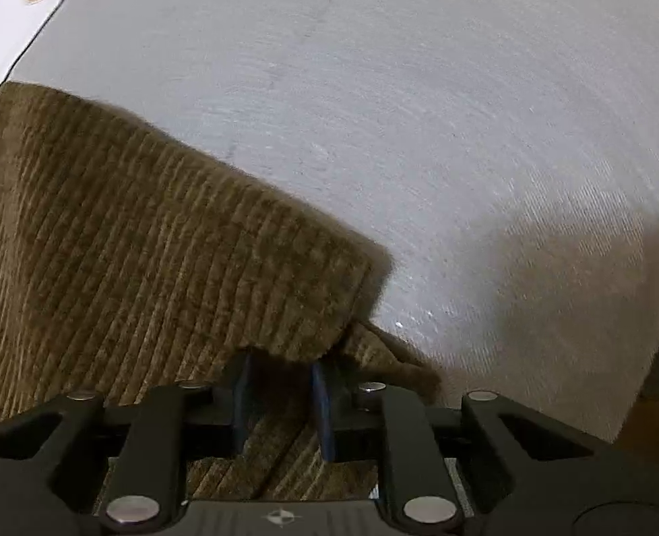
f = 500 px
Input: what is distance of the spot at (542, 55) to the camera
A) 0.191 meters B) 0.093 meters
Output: A)
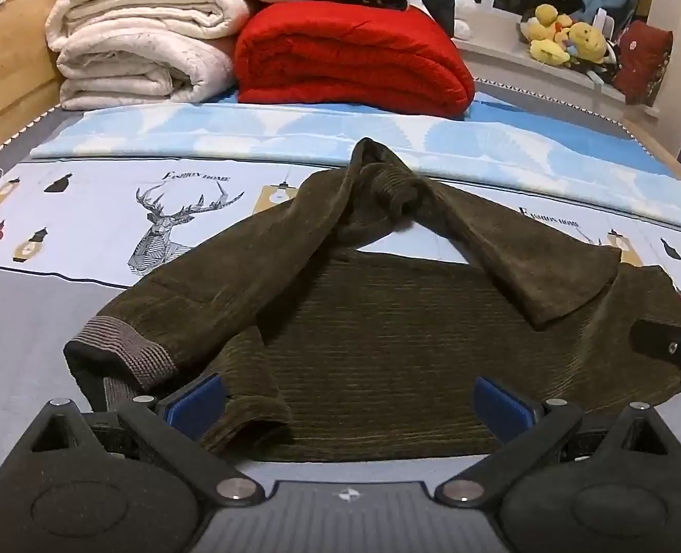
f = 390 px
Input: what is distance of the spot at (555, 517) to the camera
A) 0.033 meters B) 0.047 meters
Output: B)
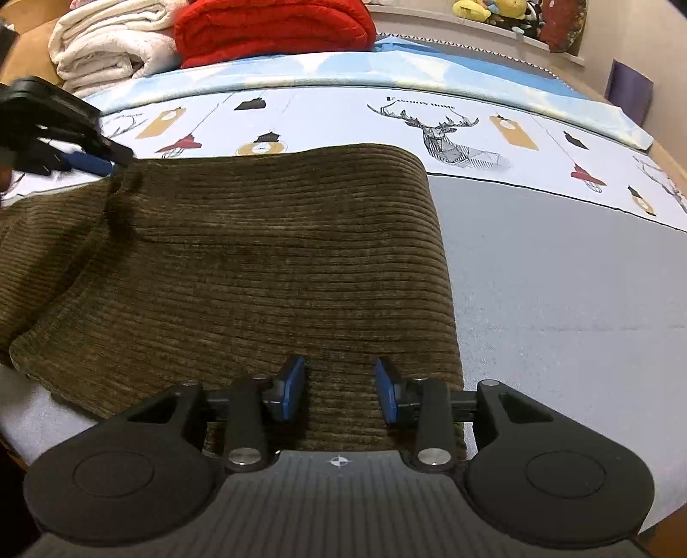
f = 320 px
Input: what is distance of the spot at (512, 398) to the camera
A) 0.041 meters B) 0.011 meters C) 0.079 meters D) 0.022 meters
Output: C)
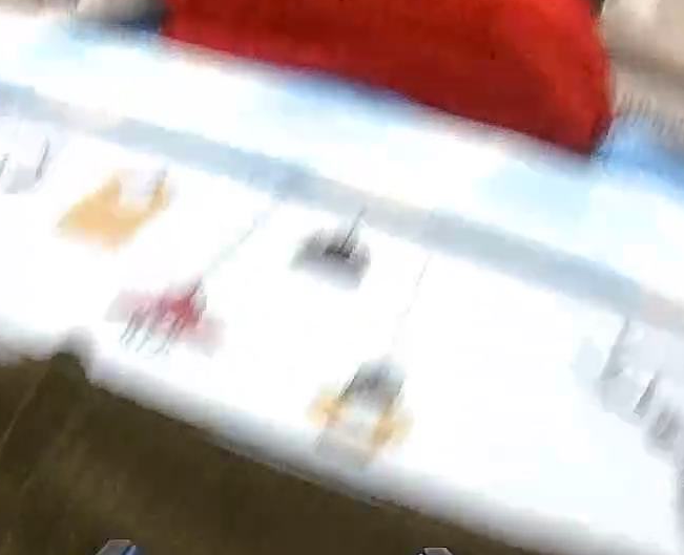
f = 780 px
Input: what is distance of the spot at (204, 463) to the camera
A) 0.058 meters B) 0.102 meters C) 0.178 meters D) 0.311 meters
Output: D)
